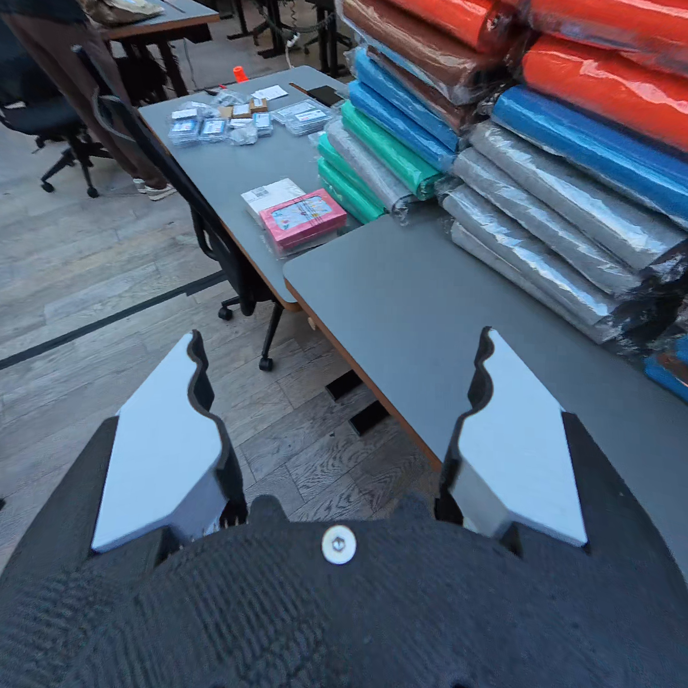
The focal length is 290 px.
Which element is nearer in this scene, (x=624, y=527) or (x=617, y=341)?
(x=624, y=527)

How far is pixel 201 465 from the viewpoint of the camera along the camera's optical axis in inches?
2.65

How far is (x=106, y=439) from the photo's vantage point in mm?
74

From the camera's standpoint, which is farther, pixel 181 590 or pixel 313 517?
pixel 313 517

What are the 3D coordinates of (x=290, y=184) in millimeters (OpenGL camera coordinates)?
(-135, 401, -725)

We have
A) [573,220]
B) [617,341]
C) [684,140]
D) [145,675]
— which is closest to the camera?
[145,675]

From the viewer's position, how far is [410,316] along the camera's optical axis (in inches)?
16.13

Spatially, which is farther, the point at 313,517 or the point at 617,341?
the point at 313,517

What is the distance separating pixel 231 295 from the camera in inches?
63.13

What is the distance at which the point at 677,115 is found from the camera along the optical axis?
0.756 feet

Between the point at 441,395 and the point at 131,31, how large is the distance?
2595mm

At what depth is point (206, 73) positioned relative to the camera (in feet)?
11.695

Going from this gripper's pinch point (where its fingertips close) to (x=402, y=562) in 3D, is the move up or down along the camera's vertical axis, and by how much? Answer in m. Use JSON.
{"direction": "down", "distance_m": 0.049}

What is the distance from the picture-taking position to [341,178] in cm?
66.5

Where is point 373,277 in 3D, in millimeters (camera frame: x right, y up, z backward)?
(46, 104, -453)

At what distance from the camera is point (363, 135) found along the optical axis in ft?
1.780

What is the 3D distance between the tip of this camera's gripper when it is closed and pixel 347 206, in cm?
63.3

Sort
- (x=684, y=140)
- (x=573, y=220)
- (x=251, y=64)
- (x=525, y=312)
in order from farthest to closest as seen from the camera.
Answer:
(x=251, y=64) → (x=525, y=312) → (x=573, y=220) → (x=684, y=140)

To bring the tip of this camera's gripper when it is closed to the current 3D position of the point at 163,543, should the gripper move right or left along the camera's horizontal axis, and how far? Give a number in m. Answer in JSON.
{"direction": "left", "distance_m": 0.032}

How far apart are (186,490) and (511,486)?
2.77 inches

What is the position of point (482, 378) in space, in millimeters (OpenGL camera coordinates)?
(46, -11, -96)

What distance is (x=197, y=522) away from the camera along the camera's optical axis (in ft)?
0.209

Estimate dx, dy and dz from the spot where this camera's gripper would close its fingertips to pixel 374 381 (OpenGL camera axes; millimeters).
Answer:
(40, -59, -205)

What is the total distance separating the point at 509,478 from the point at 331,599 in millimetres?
45

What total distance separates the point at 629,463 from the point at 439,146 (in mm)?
481

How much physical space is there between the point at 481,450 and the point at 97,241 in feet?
8.354

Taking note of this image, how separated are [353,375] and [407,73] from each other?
3.360 feet
